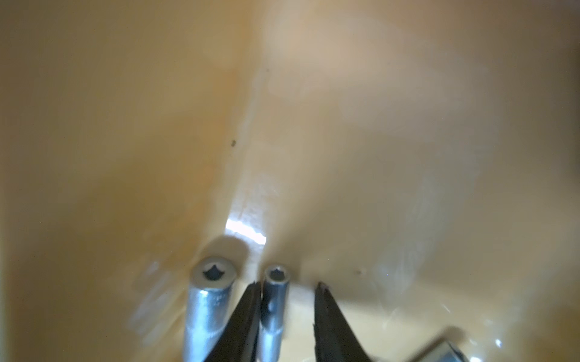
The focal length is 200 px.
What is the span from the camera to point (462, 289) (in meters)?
0.088

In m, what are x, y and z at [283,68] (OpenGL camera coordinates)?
(-0.001, 0.037, -0.073)

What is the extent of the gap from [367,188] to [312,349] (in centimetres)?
8.7

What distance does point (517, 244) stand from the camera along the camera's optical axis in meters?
0.080

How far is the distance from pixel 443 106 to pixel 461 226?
4.5cm

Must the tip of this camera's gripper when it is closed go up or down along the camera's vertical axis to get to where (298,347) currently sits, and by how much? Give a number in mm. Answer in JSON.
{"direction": "down", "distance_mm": 33}

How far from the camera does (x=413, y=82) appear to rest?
71 millimetres

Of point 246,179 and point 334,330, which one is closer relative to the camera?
point 334,330

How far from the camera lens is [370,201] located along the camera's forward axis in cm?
8.4

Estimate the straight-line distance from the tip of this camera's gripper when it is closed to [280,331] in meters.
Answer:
0.017

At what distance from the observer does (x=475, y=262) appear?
8.4 centimetres

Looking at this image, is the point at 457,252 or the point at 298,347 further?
the point at 298,347

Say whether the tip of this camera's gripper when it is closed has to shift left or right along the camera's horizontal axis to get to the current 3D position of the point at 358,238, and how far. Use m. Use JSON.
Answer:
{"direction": "right", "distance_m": 0.031}

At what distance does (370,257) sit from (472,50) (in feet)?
0.260

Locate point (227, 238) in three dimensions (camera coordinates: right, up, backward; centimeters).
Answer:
(-2.7, -2.6, -9.6)

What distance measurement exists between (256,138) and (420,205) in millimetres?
71

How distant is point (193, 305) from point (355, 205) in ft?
0.262

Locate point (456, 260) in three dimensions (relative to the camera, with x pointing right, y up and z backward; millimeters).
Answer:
(72, -32, -85)

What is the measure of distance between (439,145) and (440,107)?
0.50 inches

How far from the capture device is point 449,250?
8.5cm

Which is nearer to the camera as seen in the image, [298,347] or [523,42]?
[523,42]

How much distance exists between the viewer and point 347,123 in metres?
0.077

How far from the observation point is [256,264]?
0.098 meters

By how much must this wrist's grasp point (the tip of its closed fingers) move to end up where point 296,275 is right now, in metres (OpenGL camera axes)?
(0.005, 0.007, -0.002)

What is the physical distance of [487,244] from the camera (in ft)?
0.268
